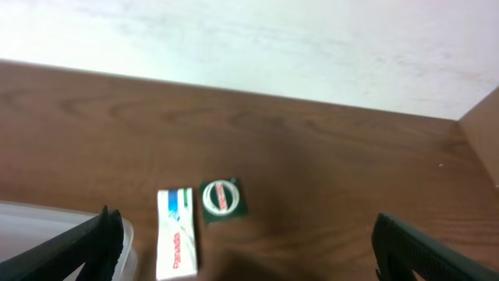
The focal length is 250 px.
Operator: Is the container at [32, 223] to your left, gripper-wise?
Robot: Yes.
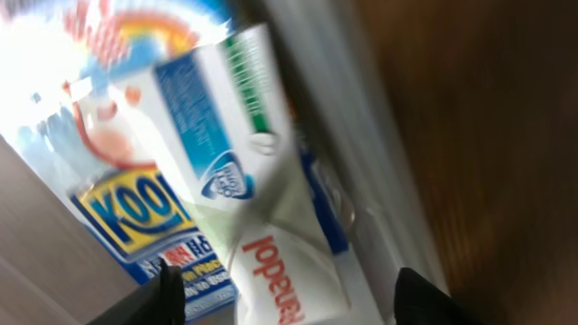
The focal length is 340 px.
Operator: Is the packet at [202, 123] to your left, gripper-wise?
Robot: Yes.
